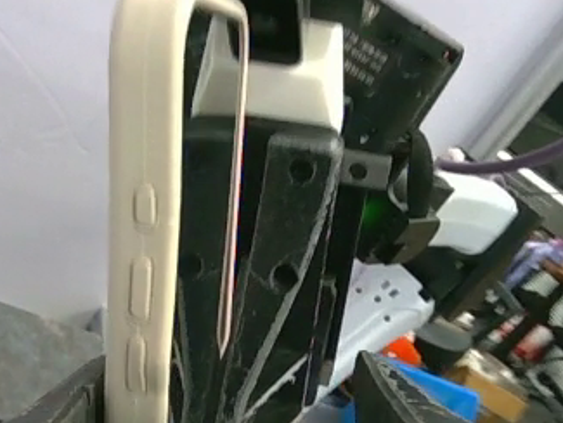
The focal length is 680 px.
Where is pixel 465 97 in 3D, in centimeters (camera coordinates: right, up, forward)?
(20.9, 12.8, 80.4)

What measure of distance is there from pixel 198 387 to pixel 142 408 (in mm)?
72

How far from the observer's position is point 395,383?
0.121m

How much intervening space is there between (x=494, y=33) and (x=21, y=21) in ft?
1.616

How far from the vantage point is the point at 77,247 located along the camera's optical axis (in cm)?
77.4

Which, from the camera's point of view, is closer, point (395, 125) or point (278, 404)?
point (278, 404)

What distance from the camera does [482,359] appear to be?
10.825 feet

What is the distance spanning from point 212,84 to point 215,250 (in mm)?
57

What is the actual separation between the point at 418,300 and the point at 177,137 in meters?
0.484

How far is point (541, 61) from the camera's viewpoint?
794mm

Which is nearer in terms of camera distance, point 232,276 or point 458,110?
point 232,276

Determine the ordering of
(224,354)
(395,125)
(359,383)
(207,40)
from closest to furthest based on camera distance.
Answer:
(359,383)
(224,354)
(207,40)
(395,125)

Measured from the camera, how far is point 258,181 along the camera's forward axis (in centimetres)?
21.6

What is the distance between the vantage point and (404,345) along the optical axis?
3.259 ft

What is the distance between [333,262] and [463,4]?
58.2cm

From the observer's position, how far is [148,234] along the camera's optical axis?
0.113m

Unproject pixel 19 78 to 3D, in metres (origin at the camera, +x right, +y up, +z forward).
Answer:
(-0.258, 0.130, 0.670)

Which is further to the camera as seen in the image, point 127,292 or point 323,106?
point 323,106

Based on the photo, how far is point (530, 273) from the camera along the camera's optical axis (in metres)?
3.639

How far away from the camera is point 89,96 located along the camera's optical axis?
2.285 feet

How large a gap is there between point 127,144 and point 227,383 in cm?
10.2

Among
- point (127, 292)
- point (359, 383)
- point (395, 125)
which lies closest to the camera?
point (127, 292)

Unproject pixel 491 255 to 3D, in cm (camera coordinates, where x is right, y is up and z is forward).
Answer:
(17.1, -3.7, 56.4)
